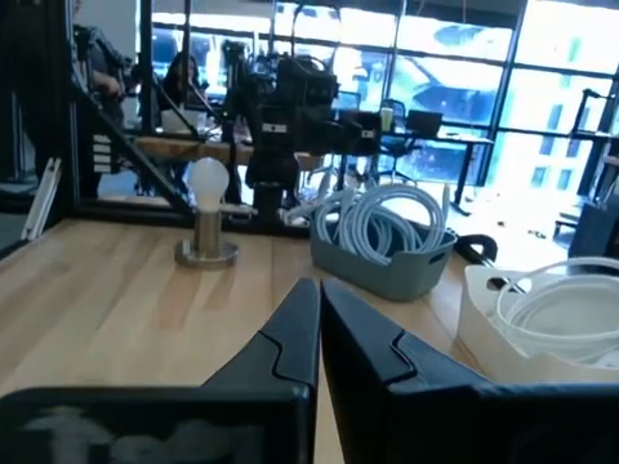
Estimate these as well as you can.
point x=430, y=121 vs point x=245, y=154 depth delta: 9.4 feet.
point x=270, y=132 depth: 1.8 feet.
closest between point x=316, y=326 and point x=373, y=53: Point x=316, y=326.
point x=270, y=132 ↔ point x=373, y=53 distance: 11.9 feet.
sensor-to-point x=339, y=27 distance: 12.2 feet.
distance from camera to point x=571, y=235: 11.6 feet.
